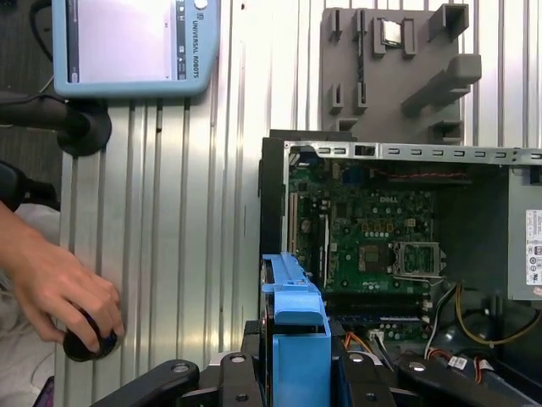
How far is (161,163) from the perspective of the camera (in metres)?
0.491

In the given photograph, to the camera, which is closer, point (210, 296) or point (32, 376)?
point (210, 296)

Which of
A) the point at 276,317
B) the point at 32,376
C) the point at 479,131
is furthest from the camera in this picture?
the point at 32,376

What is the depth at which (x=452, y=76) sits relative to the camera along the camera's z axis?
369mm

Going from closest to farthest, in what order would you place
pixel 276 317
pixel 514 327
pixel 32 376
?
pixel 276 317, pixel 514 327, pixel 32 376

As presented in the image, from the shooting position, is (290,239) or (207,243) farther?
(207,243)

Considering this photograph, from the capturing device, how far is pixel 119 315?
456 mm

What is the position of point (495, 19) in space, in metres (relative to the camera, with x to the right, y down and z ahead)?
(0.354, -0.292, 0.518)

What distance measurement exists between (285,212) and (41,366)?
2.107ft

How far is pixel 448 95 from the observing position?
0.473 m

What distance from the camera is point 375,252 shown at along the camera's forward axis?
477 millimetres

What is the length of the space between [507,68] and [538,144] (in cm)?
12.7

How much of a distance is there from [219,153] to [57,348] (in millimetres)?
363

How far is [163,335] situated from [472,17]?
0.673m

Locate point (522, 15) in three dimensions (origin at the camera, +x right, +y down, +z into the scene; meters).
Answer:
(0.396, -0.299, 0.520)

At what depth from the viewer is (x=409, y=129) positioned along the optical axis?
49.8 cm

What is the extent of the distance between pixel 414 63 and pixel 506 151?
9.21 inches

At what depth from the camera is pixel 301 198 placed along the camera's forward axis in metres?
0.473

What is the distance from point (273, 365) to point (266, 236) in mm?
199

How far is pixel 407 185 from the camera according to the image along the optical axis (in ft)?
1.275

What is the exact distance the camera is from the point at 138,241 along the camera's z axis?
0.487m

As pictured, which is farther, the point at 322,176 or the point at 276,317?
the point at 322,176

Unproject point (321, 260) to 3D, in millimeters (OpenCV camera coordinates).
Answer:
(63, 64, 405)
